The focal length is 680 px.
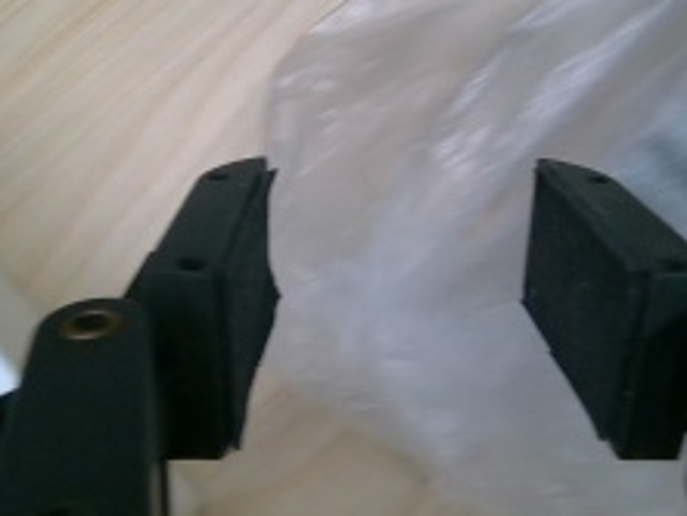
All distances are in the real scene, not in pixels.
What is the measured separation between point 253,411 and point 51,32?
149 millimetres

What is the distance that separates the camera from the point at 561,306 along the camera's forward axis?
9.6 centimetres

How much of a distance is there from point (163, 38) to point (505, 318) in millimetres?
146

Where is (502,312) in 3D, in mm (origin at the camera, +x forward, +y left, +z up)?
(191, -45, -15)

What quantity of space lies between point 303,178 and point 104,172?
0.213 feet

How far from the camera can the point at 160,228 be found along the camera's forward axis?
0.21 metres

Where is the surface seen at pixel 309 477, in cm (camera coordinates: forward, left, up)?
(19.0, 0.9, -6.0)

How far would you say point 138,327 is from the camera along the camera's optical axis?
7.3 cm

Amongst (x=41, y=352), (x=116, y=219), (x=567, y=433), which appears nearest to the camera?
(x=41, y=352)

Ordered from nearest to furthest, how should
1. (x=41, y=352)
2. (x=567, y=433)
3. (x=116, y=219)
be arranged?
(x=41, y=352) → (x=567, y=433) → (x=116, y=219)

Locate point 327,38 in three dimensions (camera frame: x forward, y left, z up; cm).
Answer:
(22.3, 0.5, 7.4)

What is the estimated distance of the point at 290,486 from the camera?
0.623ft

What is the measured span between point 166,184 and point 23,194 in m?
0.05

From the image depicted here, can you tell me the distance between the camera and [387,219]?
7.91 inches

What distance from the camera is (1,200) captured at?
0.22 meters

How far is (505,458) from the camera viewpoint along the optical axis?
0.613 ft

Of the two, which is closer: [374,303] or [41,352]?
[41,352]

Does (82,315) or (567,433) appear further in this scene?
(567,433)

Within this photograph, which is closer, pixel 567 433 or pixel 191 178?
pixel 567 433

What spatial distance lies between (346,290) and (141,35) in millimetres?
115

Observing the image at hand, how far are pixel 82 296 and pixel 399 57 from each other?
12.6 cm

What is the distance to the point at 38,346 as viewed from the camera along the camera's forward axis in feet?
0.23

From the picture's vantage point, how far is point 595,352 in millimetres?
86
